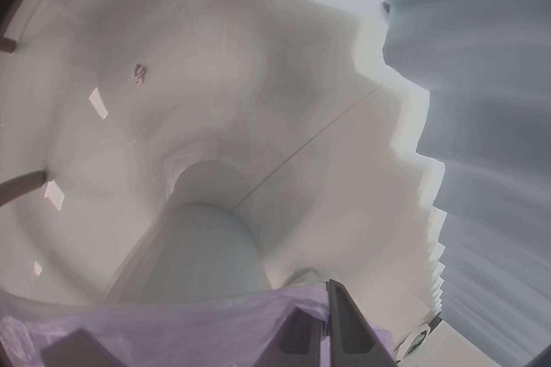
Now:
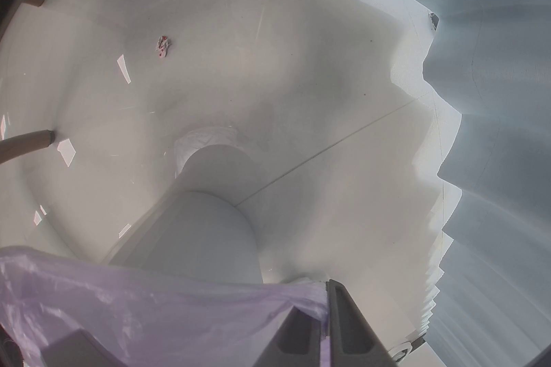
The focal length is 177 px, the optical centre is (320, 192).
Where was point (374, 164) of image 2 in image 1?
[353, 152]
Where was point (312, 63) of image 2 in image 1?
[278, 68]
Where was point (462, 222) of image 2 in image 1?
[451, 194]
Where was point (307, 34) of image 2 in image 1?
[269, 42]
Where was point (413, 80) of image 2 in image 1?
[376, 67]
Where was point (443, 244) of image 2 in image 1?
[438, 219]
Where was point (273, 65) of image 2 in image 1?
[242, 76]
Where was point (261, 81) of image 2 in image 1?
[234, 93]
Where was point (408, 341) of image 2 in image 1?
[425, 323]
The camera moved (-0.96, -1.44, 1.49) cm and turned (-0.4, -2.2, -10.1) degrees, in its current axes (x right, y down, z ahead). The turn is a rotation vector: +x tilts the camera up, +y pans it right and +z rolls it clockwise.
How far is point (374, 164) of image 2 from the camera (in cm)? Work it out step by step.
In image 1: (353, 152)
Lens distortion: small
With the camera's turn undone = (353, 152) rotated by (0.4, 2.2, 10.1) degrees = (367, 157)
Disparity in x = 367 - 374 = -7 px, too small to triangulate
Depth by eye: about 31.4 cm
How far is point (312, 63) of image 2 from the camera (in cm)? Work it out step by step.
In image 1: (278, 68)
Lens distortion: too large to triangulate
Depth by eye: about 20.9 cm
